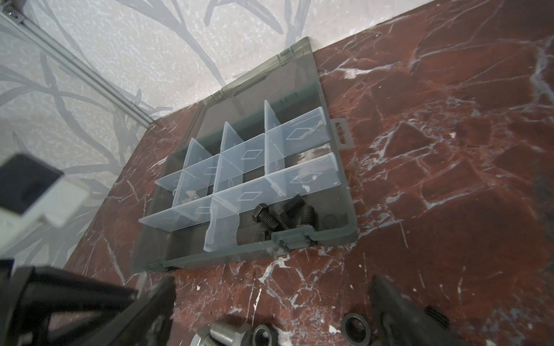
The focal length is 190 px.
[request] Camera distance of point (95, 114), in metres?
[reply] Roughly 0.63 metres.
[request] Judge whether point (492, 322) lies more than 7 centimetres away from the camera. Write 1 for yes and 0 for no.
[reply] 1
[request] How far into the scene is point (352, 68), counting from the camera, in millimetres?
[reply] The depth is 309 millimetres.
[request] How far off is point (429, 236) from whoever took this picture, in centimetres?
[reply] Depth: 16 centimetres.
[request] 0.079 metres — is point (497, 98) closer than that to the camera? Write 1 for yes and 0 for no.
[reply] 0
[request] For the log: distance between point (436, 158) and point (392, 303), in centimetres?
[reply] About 17 centimetres, straight-line.
